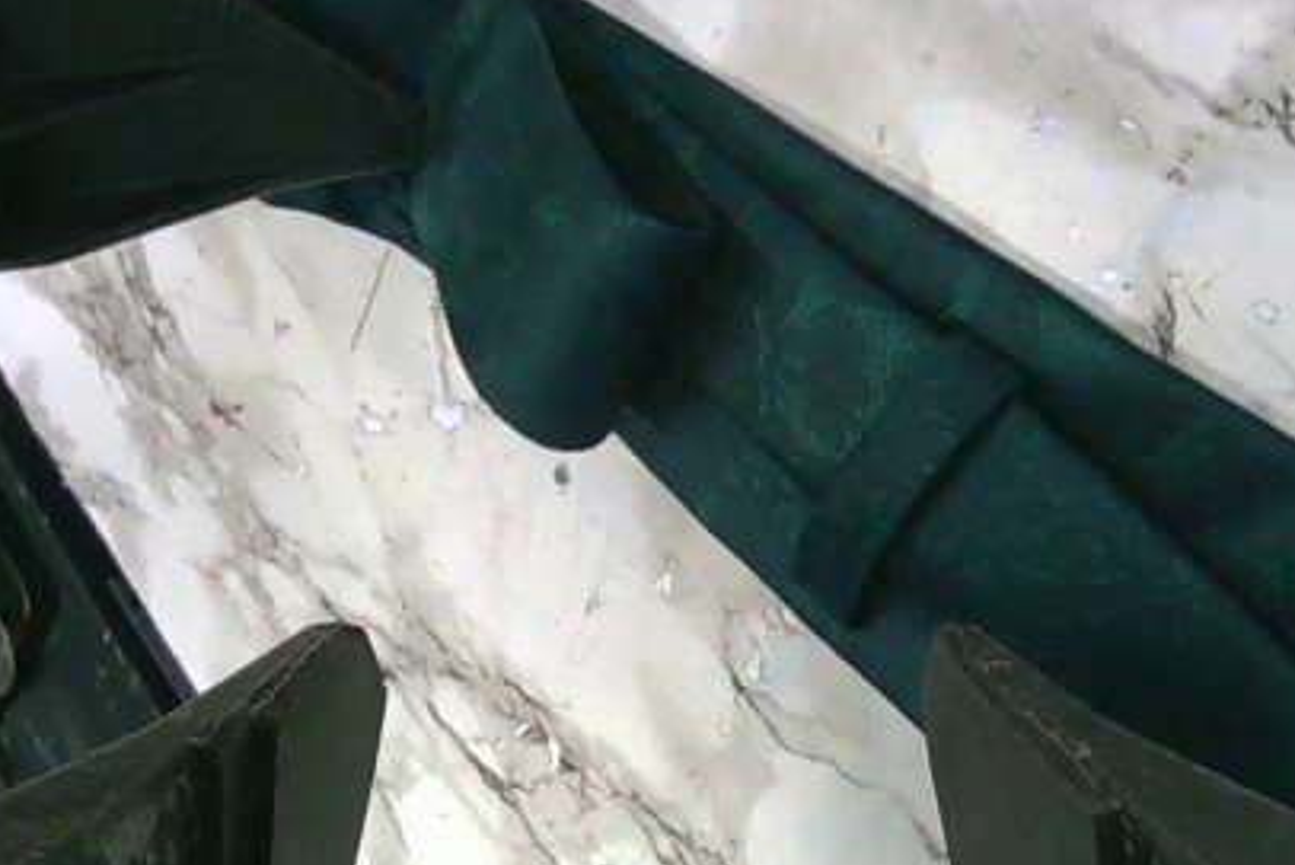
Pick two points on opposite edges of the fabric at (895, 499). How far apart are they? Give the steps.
Physical size: about 6.4 cm
Opposite edges: (815, 628), (1034, 279)
Size in pixels = sqrt((1034 - 815)^2 + (628 - 279)^2) = 412 px
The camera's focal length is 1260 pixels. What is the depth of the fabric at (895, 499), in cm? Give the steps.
Depth = focal length * physical size / size in pixels = 1260 * 6.4 / 412 = 19.6 cm
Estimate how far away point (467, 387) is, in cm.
25.6
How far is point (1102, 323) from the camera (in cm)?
17.1
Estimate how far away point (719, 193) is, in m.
0.197
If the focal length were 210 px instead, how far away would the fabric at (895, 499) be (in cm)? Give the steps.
Depth = focal length * physical size / size in pixels = 210 * 6.4 / 412 = 3.3 cm
